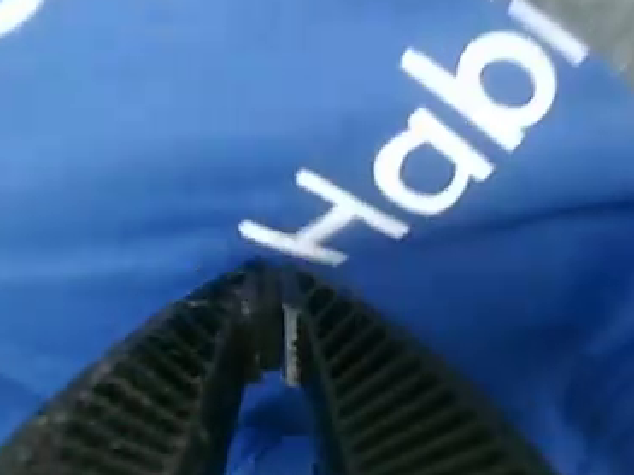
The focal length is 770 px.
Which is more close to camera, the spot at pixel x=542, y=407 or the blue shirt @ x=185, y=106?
blue shirt @ x=185, y=106

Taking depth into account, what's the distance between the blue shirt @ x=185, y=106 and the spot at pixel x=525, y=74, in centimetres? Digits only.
5.7

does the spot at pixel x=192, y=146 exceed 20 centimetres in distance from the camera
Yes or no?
No

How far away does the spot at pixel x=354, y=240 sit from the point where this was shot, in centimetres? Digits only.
13.8

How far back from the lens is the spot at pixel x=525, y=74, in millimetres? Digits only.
127

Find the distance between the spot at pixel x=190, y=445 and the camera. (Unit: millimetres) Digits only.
94

